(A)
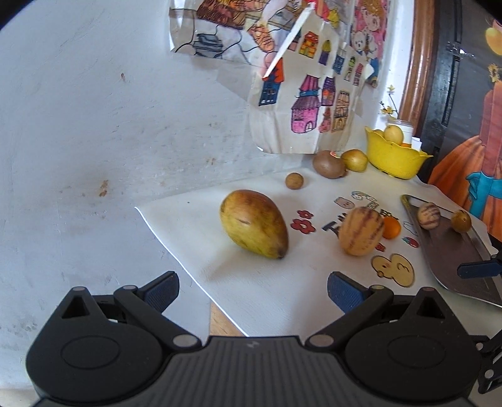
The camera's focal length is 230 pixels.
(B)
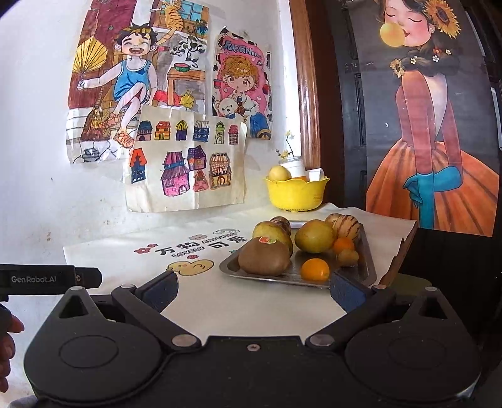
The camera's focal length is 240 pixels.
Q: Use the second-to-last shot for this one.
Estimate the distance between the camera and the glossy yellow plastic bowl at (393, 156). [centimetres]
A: 51.3 cm
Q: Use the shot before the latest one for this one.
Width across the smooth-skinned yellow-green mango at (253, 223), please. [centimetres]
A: 6.7 cm
